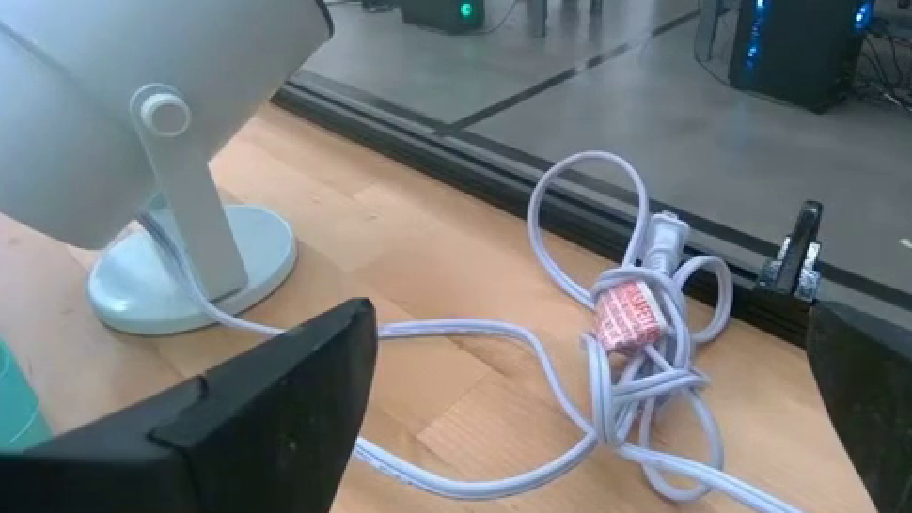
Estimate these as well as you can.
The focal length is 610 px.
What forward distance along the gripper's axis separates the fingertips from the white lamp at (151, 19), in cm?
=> About 15.9 centimeters, forward only.
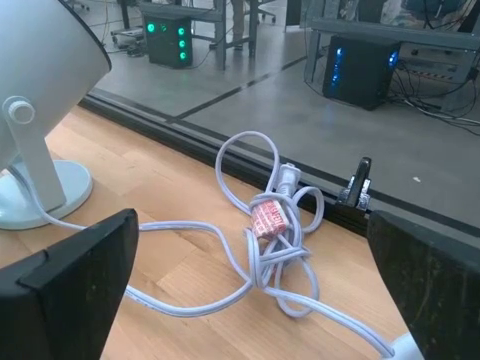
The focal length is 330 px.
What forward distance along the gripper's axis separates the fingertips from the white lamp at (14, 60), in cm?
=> About 15.8 centimeters, forward only.
